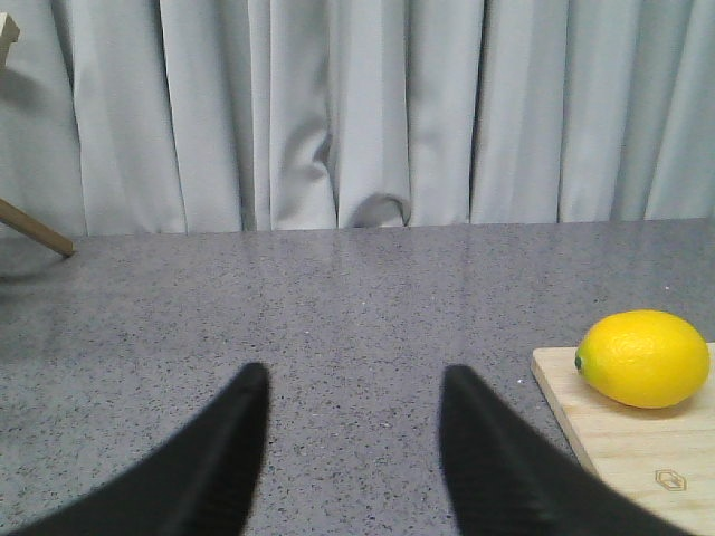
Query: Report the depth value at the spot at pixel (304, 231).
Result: Somewhere near 73.8 cm.
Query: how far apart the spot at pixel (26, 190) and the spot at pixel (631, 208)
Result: I get 79.3 cm.
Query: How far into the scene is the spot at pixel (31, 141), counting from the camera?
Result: That's 67.1 cm.
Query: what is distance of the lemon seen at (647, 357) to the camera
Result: About 36.1 cm from the camera.
